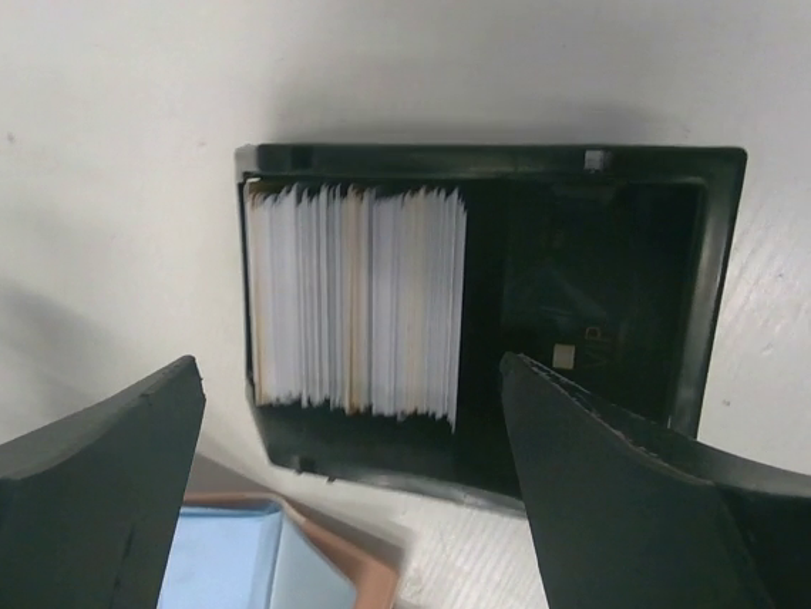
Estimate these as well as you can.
Q1. Along the line the hand is pointing, how far ahead of the fingertips does the black box @ (712, 279) lie?
A1. 20 mm ahead.

Q2. Find: distance between gripper tips and the holder @ (391, 584).
A2. approx 211 mm

Q3. How far to the side of the end effector does the black box @ (712, 279) lie?
A3. Around 99 mm right.

